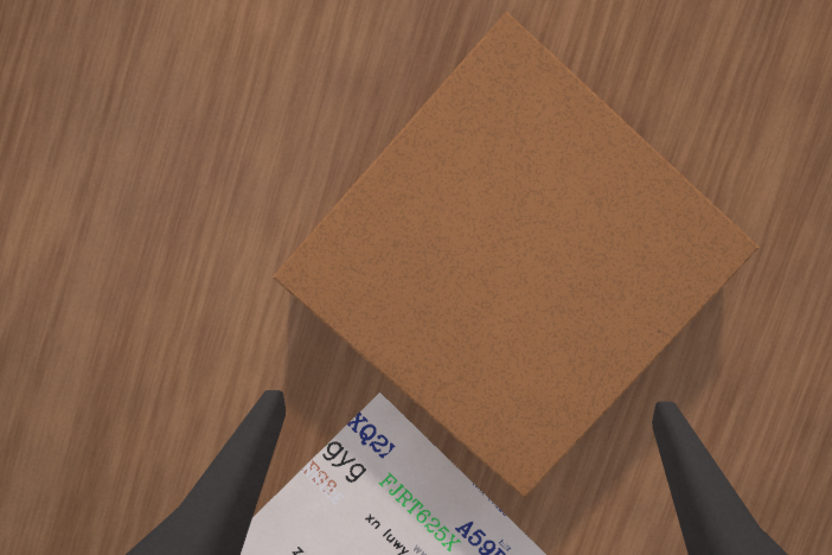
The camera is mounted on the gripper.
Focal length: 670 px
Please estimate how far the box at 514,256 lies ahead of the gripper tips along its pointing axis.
Looks like 0.055 m.

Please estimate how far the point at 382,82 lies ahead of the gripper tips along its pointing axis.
Looks like 0.098 m.

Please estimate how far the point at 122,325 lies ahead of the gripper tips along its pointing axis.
Looks like 0.061 m.

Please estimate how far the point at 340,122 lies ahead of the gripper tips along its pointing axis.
Looks like 0.092 m.

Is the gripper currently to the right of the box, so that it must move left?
No.

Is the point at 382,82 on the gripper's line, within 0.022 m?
No.

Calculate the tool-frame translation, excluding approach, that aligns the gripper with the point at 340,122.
0.042 m to the left and 0.034 m up should do it.

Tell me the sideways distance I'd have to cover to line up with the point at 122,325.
Maybe 0.112 m to the left.

